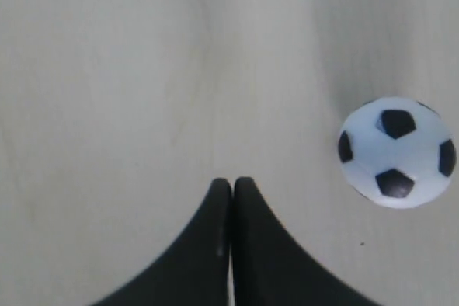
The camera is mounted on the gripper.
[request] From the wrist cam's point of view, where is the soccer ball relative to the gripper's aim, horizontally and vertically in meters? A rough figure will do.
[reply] The move is 0.05 meters right and 0.02 meters up.
